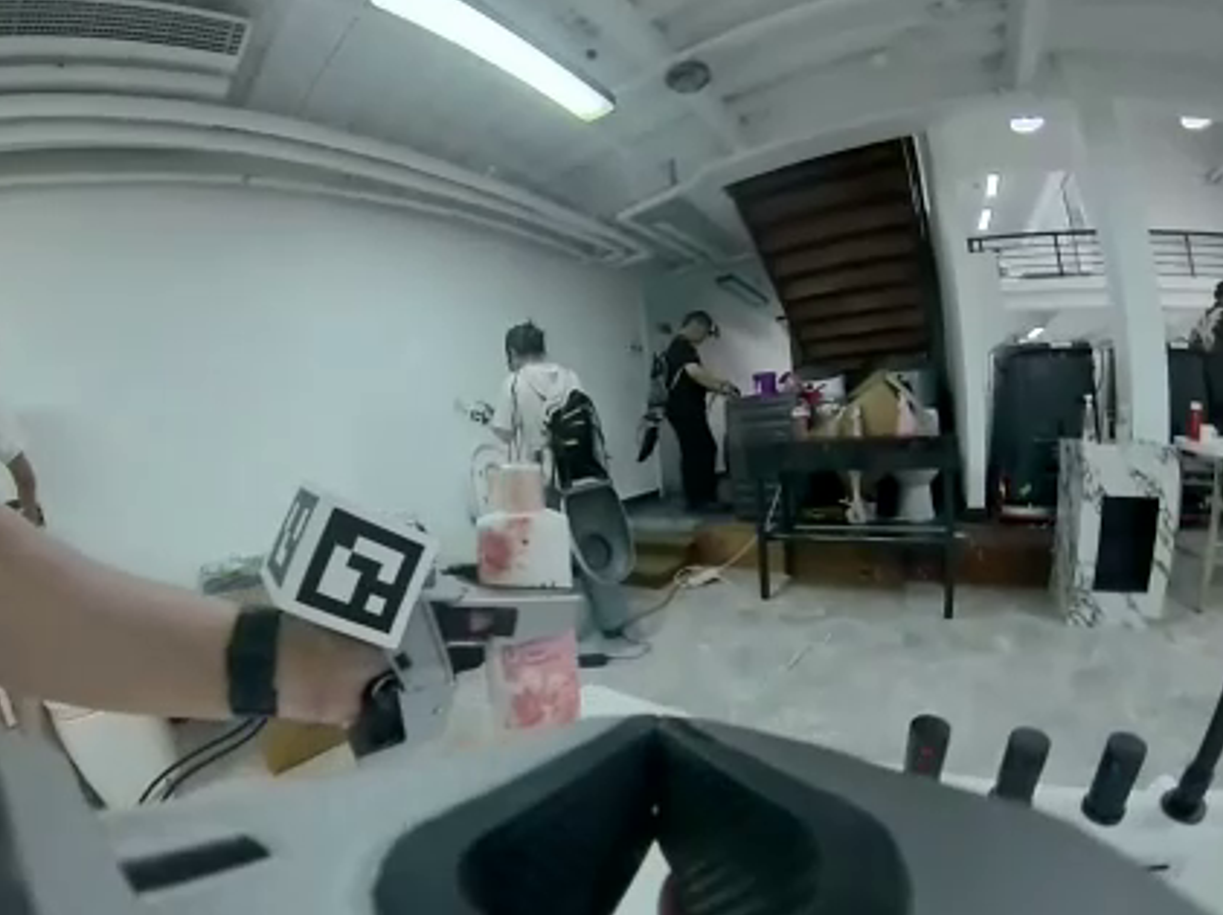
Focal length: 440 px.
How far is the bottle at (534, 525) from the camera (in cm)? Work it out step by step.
True size ≈ 6.2 cm
Edge pixels: (477, 525), (567, 525)
Size in pixels = 567 - 477 = 90 px
Depth = focal length * true size / size in pixels = 440 * 6.2 / 90 = 30.3 cm
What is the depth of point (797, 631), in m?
1.970
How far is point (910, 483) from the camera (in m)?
2.498
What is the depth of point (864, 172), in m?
2.507
